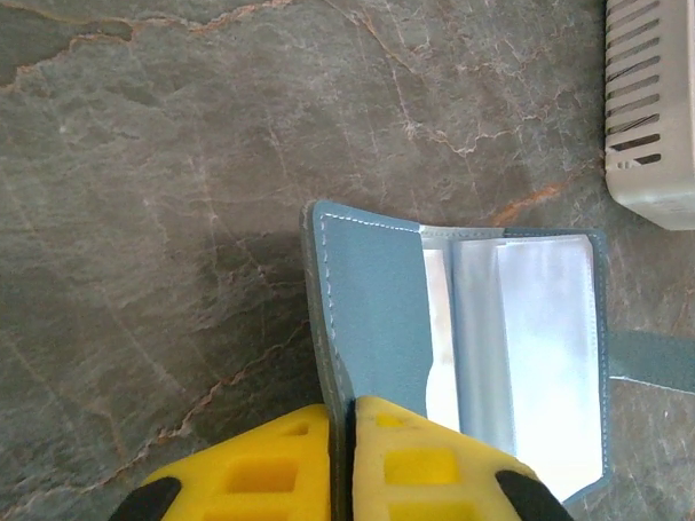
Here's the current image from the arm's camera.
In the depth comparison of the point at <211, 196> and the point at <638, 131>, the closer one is the point at <211, 196>.
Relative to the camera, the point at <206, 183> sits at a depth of 10 cm.
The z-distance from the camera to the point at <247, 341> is 11 cm.
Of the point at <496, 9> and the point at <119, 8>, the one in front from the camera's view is the point at <119, 8>.
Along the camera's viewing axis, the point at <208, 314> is 10 cm out.
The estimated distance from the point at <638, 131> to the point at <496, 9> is 9 cm.
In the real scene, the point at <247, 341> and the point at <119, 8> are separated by 8 cm, point to point.
